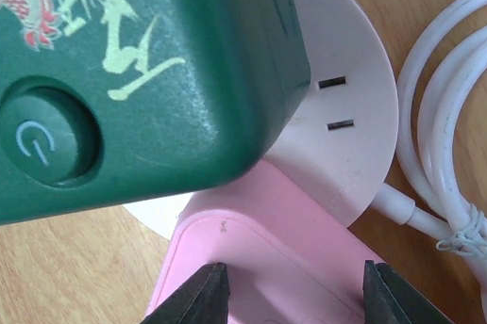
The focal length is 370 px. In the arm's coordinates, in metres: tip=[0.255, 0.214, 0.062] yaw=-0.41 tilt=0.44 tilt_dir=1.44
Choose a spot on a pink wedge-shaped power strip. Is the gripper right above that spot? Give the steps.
Pink wedge-shaped power strip: at (296, 265)
Spot straight below the gripper: (295, 282)
Gap right in the image ≈ 0.001 m
Gap up in the image ≈ 0.006 m
Image right, in the arm's axes = (cos(yaw), sin(yaw)) = (cos(-0.41), sin(-0.41)) = (0.917, -0.399)
Image up, in the arm's axes = (-sin(yaw), cos(yaw)) = (0.399, 0.917)
Move = gap right × image right + gap up × image up = 0.001 × (0.917, -0.399) + 0.006 × (0.399, 0.917) = (0.003, 0.005) m
New position = tip + move = (0.255, 0.214) + (0.003, 0.005) = (0.258, 0.219) m
Distance to move = √(0.003² + 0.005²) = 0.006 m
Lined up (within 0.02 m)? 0.006 < 0.02, so yes
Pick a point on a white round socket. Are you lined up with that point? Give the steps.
White round socket: at (336, 145)
Spot straight below the gripper: (295, 282)
Gap right in the image ≈ 0.010 m
Gap up in the image ≈ 0.035 m
Image right, in the arm's axes = (cos(yaw), sin(yaw)) = (cos(-0.41), sin(-0.41)) = (0.917, -0.399)
Image up, in the arm's axes = (-sin(yaw), cos(yaw)) = (0.399, 0.917)
Move = gap right × image right + gap up × image up = 0.010 × (0.917, -0.399) + 0.035 × (0.399, 0.917) = (0.023, 0.028) m
New position = tip + move = (0.255, 0.214) + (0.023, 0.028) = (0.278, 0.242) m
Distance to move = √(0.023² + 0.028²) = 0.036 m
Lined up (within 0.02 m)? 0.036 ≥ 0.02, so no
